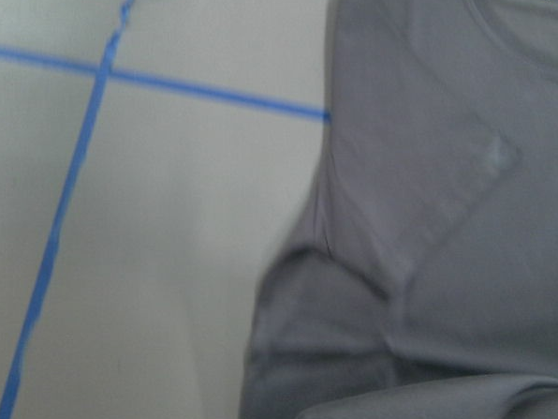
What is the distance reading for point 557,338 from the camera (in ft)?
1.09

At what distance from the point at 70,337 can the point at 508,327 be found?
328mm

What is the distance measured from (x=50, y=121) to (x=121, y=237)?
11.4 centimetres

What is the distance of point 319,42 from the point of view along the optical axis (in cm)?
38.3

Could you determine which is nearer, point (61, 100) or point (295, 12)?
point (61, 100)

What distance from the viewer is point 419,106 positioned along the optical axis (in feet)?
1.22

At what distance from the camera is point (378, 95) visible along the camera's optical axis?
373mm

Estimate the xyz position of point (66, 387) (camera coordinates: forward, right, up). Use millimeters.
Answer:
(305, -151, -126)

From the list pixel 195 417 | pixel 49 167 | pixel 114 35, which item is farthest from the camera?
pixel 114 35

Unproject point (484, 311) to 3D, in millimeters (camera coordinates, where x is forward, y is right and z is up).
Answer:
(336, 159, -79)

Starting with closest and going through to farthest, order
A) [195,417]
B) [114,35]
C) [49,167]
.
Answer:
1. [195,417]
2. [49,167]
3. [114,35]

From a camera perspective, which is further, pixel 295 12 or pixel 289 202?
pixel 295 12

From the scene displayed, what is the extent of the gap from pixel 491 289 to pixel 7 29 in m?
0.45

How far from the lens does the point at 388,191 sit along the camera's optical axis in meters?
0.35

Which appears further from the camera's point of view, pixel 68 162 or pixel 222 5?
pixel 222 5

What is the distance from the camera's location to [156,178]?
0.34 meters

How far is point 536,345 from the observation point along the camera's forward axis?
0.33 m

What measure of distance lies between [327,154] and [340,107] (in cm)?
4.4

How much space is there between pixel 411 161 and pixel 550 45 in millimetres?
180

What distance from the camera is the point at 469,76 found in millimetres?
383

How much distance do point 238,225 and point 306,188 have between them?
62 mm

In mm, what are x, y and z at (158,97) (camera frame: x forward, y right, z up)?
(362, -100, 93)

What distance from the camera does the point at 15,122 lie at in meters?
0.35
